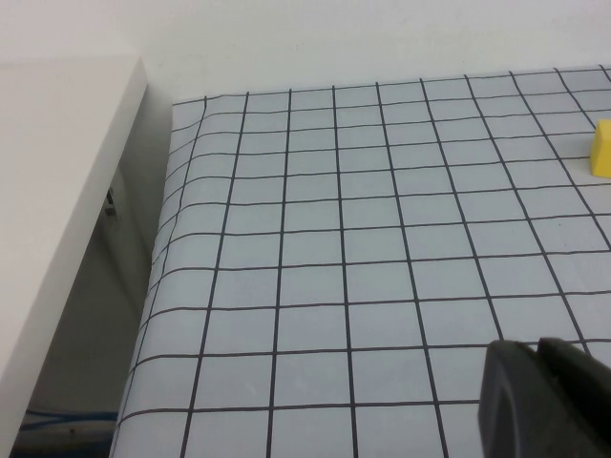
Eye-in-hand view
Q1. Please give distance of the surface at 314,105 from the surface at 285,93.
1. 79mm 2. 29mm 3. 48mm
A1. 3.

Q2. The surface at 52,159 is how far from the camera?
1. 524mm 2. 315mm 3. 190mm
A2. 1.

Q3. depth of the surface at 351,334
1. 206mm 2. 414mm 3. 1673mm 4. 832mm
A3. 2.

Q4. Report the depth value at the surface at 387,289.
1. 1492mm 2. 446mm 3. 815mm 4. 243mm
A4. 2.

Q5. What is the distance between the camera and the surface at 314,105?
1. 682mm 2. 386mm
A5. 1.

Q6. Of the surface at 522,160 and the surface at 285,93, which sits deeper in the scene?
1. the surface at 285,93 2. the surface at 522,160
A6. 1.

